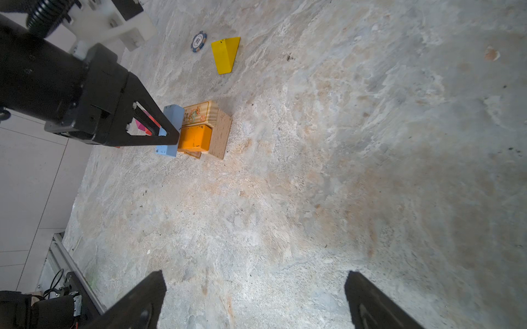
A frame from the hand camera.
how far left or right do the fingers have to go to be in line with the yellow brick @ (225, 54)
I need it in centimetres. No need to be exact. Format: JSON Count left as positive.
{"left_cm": 4}
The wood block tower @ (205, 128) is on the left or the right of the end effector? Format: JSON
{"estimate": "left"}
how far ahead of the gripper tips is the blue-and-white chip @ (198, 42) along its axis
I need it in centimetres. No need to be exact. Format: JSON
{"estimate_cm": 37}
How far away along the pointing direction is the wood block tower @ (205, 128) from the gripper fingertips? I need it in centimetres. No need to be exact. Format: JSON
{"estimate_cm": 17}
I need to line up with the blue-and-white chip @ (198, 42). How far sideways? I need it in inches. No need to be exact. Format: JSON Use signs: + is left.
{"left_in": 4}
